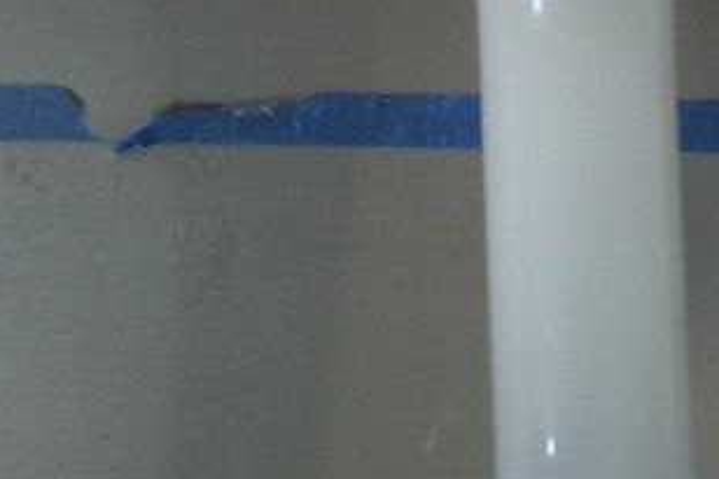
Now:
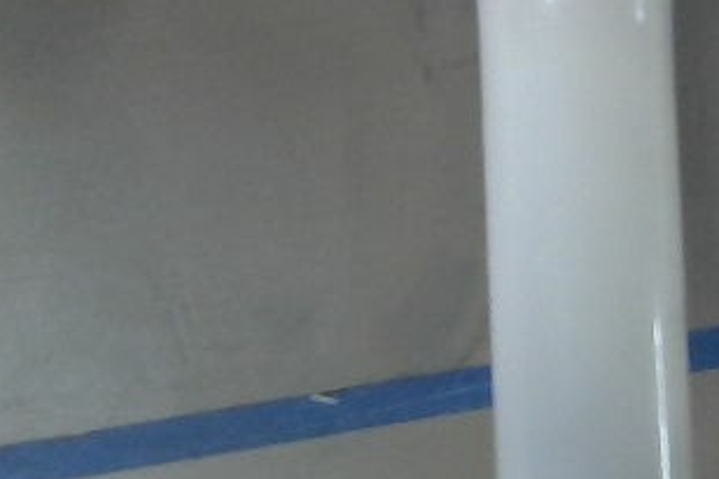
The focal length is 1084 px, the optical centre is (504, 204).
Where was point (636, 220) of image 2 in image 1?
moved
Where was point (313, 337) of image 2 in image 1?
out of view
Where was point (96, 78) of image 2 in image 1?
out of view
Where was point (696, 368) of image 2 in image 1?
out of view
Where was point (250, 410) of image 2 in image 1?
out of view
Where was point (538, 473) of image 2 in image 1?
moved
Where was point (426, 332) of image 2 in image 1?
out of view
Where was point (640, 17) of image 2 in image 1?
moved
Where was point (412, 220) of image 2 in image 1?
out of view
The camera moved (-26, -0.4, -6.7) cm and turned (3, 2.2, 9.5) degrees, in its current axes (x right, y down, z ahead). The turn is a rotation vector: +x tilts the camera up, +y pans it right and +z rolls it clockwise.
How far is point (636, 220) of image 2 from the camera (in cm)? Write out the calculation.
Match in image 1: it moved, so can't triangulate
Depth by eye ~ 12.6 cm
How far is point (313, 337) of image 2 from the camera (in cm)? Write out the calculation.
Match in image 1: out of view, so can't triangulate
Depth by eye ~ 22.1 cm
